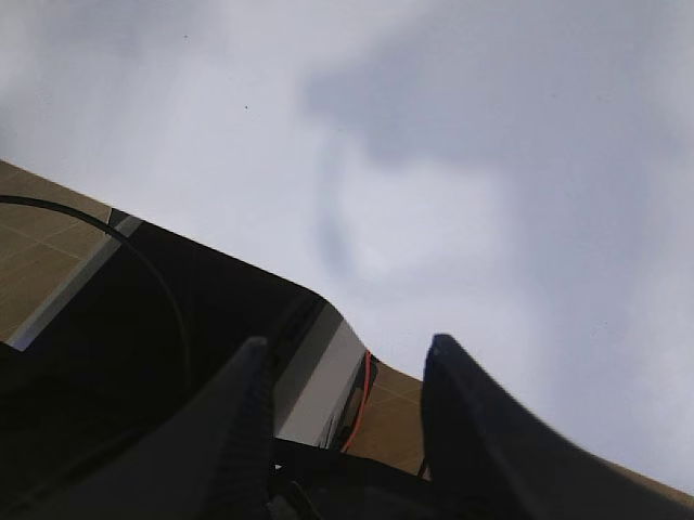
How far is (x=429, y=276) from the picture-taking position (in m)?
0.294

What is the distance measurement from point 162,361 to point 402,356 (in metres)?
0.316

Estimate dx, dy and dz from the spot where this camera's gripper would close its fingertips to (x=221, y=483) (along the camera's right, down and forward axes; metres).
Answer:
(-0.017, 0.010, -0.044)

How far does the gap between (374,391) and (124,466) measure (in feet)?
3.913

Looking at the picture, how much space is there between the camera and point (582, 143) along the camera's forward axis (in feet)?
0.882

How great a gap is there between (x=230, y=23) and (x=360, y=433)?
3.705ft

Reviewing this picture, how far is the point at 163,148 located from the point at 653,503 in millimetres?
287

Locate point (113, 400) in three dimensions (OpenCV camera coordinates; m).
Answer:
(-0.217, 0.149, 0.494)

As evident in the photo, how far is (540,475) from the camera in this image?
0.068m

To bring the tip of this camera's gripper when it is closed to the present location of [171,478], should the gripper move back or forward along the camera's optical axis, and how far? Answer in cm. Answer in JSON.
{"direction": "back", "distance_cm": 5.3}

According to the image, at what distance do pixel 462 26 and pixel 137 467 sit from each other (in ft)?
0.825

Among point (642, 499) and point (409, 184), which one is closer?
point (642, 499)

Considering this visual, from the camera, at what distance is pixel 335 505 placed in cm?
30.0

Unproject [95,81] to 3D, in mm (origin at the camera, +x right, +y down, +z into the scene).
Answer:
(-140, -87, 297)

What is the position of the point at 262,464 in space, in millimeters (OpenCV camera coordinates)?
(-17, 45, 107)

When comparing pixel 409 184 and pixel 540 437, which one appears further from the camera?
pixel 409 184

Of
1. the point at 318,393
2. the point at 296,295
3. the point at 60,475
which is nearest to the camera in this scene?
the point at 60,475

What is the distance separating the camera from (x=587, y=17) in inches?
10.14

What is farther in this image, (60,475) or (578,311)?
(60,475)

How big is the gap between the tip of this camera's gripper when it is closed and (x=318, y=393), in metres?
0.608

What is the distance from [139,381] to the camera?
1.693 ft

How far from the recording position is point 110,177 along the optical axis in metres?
0.308

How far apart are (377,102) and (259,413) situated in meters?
0.207

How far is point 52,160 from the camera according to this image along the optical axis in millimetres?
312

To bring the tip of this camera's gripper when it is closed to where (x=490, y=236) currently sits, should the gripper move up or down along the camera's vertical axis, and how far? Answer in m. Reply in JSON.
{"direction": "up", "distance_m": 0.026}

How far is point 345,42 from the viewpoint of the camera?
0.274m

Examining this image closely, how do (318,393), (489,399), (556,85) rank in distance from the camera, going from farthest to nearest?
1. (318,393)
2. (556,85)
3. (489,399)
